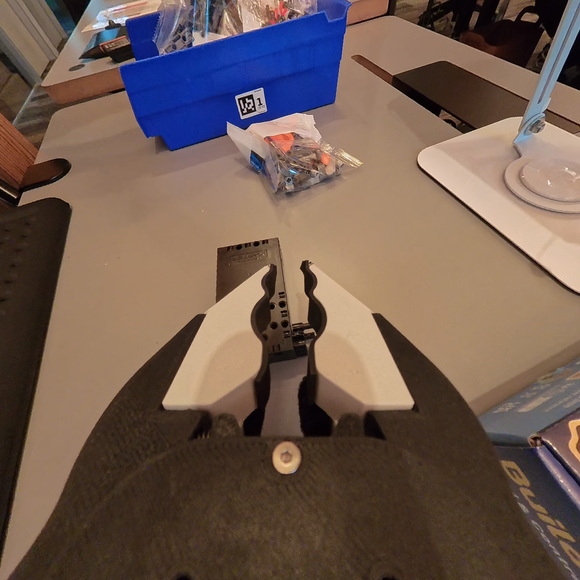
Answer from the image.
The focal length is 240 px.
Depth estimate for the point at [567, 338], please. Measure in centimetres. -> 17.2 centimetres.
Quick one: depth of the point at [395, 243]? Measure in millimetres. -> 232 millimetres.
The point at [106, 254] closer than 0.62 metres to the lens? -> Yes.
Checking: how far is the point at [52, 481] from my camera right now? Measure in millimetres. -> 164 millimetres.
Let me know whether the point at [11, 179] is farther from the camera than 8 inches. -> Yes.
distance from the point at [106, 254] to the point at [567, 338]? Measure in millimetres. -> 418 millimetres.
